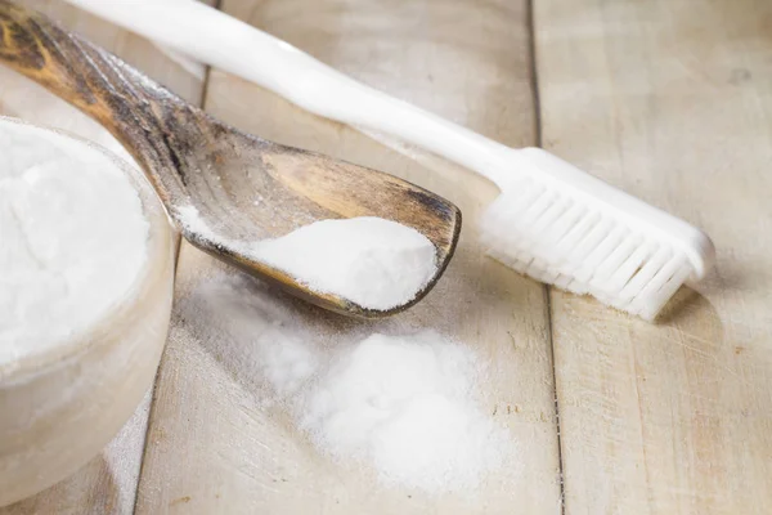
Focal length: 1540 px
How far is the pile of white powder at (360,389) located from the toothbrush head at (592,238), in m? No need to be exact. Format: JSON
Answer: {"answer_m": 0.04}
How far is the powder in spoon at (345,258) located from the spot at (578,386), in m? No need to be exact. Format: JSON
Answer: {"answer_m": 0.03}
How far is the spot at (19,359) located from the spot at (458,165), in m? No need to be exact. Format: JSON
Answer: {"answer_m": 0.09}
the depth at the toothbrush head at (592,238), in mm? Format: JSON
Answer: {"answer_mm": 206}
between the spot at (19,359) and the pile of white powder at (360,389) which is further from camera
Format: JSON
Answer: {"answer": "pile of white powder at (360,389)"}
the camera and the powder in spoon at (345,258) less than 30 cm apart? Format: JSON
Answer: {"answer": true}
